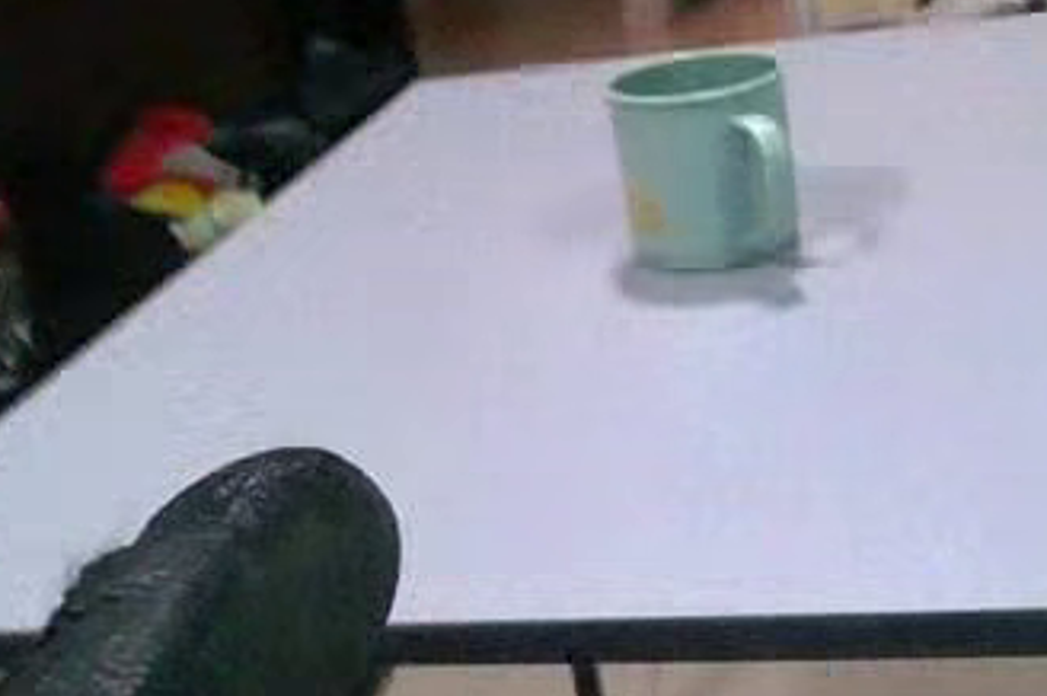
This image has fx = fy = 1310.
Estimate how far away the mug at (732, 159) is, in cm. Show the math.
True size ~ 7.1 cm
Edge pixels: (624, 174), (792, 151)
Size in the image = sqrt((792 - 624)**2 + (174 - 151)**2) = 170 px
Distance from the camera = focal length * true size / size in the image = 1310 * 7.1 / 170 = 54.7 cm
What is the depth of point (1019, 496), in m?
0.369
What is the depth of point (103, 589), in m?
0.075
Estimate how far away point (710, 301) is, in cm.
52.4
